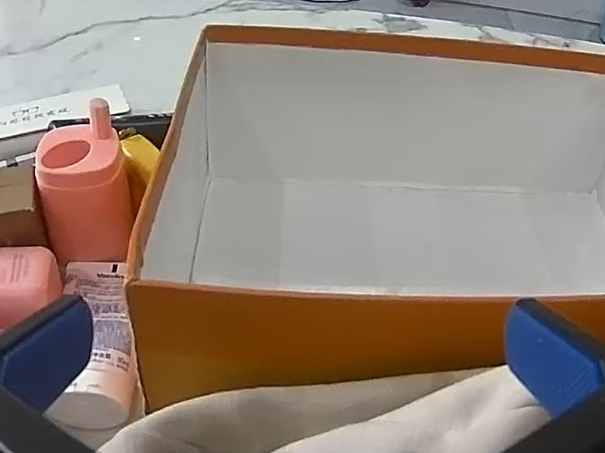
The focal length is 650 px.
The longest measurement of the pink bottle at pixel [80, 167] is around three inches.
The storage box at pixel [352, 206] is at a depth of seventeen inches.
The straight-line distance between the storage box at pixel [352, 206] and the pink bottle at pixel [80, 167] is seven inches.
